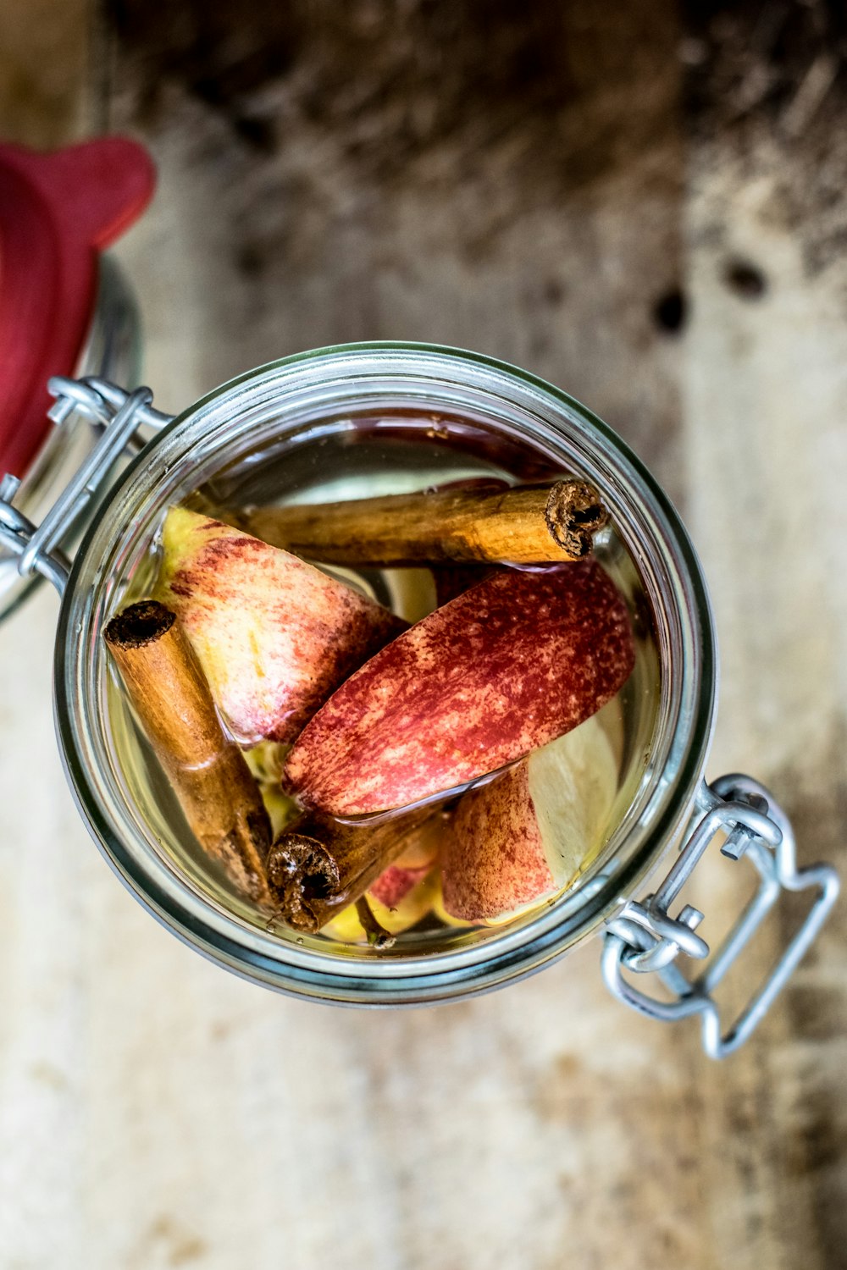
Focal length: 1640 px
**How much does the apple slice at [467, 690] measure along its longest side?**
5.4 centimeters

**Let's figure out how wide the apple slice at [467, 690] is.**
2.4 centimeters

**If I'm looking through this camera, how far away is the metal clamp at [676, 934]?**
22.5 centimeters

